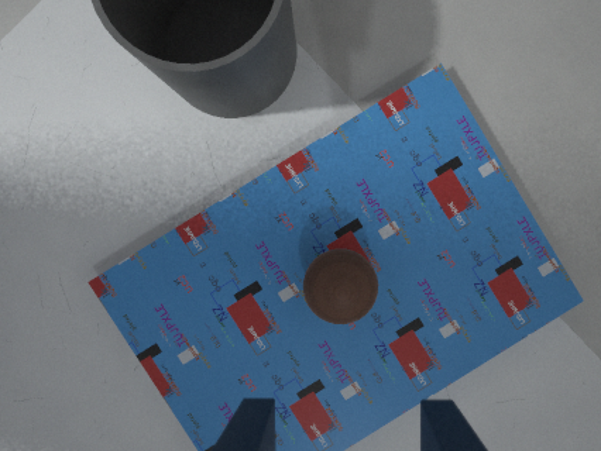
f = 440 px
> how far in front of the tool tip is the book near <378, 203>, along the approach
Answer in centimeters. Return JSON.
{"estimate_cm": 13.8}
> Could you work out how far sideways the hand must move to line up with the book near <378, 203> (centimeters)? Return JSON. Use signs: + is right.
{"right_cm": 2.0}
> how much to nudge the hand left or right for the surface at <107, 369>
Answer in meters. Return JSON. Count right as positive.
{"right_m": -0.140}
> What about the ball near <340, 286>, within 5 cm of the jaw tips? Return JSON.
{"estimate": false}
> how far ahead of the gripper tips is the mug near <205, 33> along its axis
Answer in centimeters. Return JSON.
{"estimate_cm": 14.1}
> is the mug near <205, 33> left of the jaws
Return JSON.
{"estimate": true}
